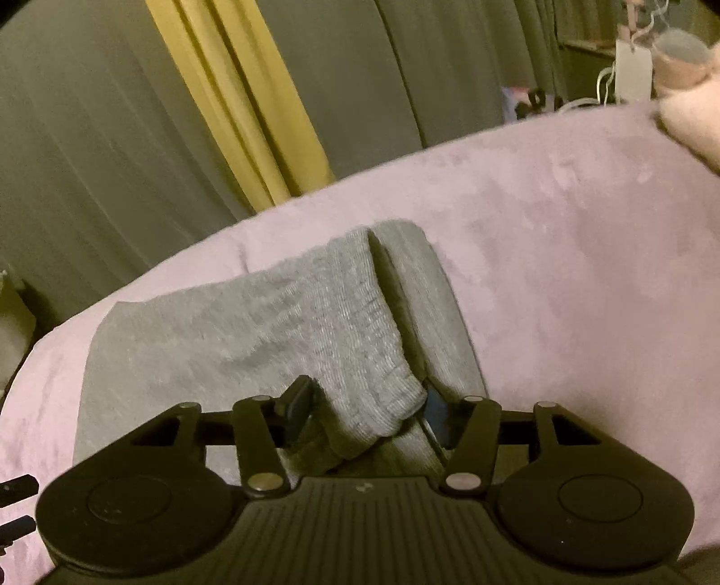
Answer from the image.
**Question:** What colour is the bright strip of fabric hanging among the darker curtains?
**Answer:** Yellow

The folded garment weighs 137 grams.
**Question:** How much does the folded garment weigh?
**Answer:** 137 grams

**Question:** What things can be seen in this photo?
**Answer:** A folded piece of clothing on a soft surface, curtains behind it, a few partly visible items at the edges, and a black gripper in front.

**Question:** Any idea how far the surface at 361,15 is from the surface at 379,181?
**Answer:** 77.1 cm

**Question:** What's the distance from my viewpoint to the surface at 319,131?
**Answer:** 99.0 cm

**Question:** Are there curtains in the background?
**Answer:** Yes, there are.

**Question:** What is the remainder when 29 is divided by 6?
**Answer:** The remainder is 5, because 6 times 4 is 24 and 29 minus 24 is 5.

